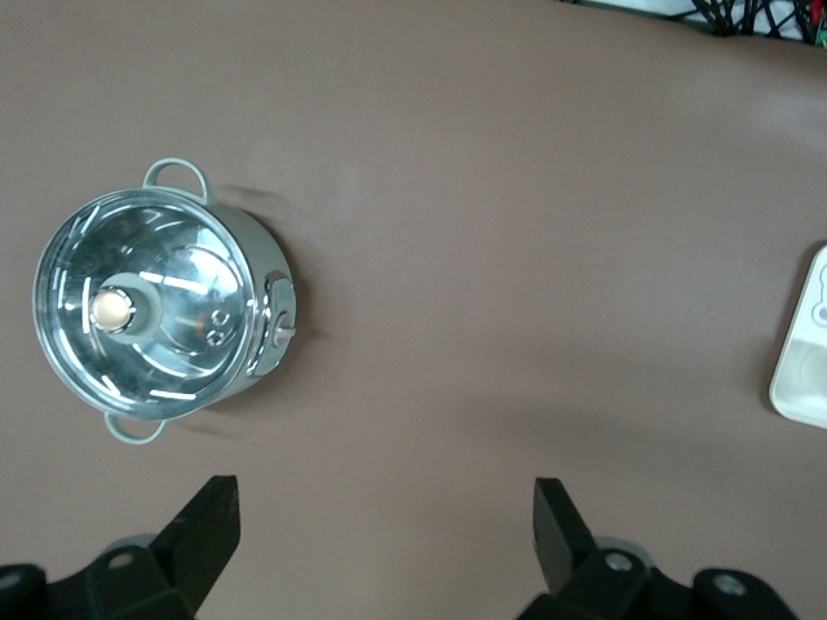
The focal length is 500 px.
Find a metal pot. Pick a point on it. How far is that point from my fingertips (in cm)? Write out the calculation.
Where the fingertips would meet: at (386, 504), depth ≈ 16.4 cm
Metal pot: at (127, 297), depth ≈ 46.3 cm
Forward = object depth - fingertip depth = 46.3 - 16.4 = 29.9 cm
Right of the fingertips ≈ -26.0 cm
Down from the fingertips ≈ -7.9 cm
Total distance = √(forward² + right² + down²) = √(29.9² + (-26.0)² + (-7.9)²) = 40.4 cm
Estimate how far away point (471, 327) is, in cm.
62.8
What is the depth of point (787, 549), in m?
0.622
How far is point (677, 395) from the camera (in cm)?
61.7
